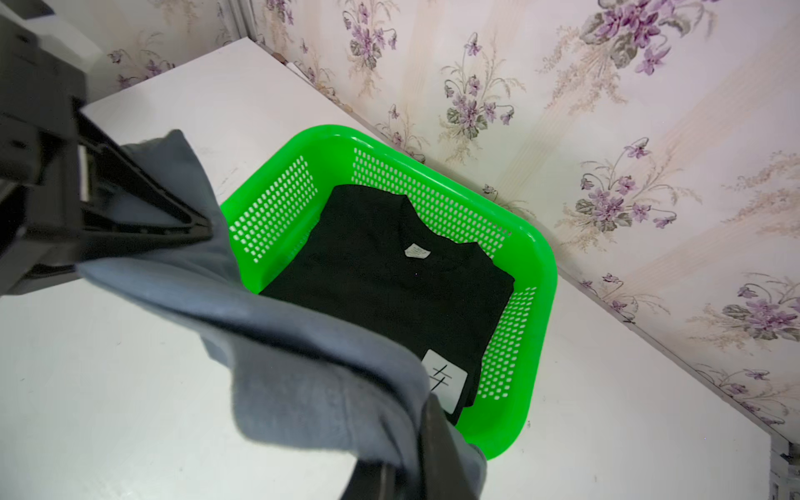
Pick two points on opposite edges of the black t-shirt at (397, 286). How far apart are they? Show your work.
True size ~ 27.8 cm
Edges: (312, 229), (487, 347)
Apparent size = sqrt((487 - 312)**2 + (347 - 229)**2) = 211 px
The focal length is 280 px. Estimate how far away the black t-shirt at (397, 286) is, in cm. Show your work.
Depth = focal length * true size / apparent size = 280 * 27.8 / 211 = 36.9 cm
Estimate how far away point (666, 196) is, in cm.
33.5
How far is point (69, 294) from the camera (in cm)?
33.4
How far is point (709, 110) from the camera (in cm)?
27.1
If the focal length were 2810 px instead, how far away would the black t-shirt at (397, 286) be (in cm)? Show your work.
Depth = focal length * true size / apparent size = 2810 * 27.8 / 211 = 370.2 cm
